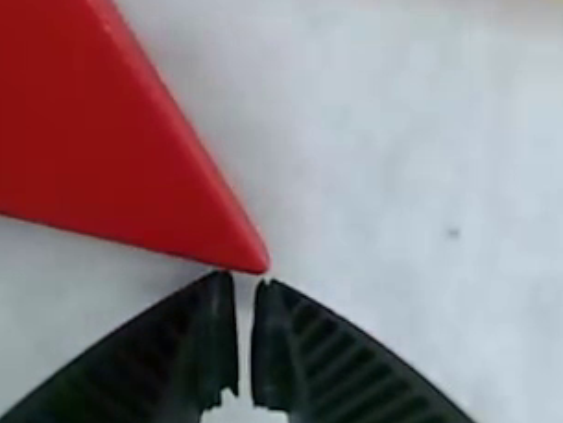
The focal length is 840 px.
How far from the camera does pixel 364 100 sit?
0.12 metres

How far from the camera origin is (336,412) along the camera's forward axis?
0.10 metres

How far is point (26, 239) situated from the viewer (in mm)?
124

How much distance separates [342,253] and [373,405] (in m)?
0.03

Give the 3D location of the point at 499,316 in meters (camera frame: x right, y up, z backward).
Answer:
(0.034, -0.017, -0.135)

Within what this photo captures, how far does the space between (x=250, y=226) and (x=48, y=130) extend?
31mm

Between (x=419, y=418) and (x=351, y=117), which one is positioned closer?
(x=419, y=418)

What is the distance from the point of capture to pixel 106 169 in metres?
0.11

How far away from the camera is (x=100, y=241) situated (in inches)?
4.93

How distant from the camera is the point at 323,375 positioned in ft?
0.35

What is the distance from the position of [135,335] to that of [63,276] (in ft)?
0.07

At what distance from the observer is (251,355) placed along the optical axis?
0.395 ft

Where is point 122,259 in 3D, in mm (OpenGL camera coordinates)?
(-24, -7, -126)

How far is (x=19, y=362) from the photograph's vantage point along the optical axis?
132 millimetres

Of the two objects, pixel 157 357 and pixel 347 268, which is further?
pixel 347 268

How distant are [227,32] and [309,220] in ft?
0.10

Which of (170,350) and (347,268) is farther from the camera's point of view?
(347,268)

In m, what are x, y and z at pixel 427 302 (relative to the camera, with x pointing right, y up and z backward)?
(0.023, -0.014, -0.133)

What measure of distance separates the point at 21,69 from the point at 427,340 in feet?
0.25

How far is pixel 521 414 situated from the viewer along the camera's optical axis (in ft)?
0.47
